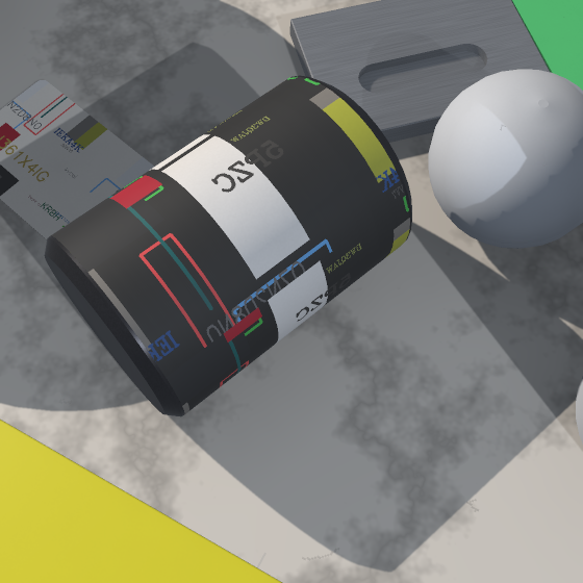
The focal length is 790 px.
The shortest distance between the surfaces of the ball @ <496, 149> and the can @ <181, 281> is 18 mm.
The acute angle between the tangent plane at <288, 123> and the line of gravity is 81 degrees.
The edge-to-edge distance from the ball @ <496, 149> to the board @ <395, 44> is 16 mm.
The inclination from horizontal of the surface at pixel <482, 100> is 37 degrees.
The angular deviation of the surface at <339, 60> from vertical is 90 degrees.
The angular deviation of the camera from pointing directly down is 25 degrees.
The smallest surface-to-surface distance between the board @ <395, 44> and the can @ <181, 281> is 16 mm.
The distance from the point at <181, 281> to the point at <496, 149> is 118 mm.
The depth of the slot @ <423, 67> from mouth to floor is 5 mm.
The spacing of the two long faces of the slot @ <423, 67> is 16 mm.
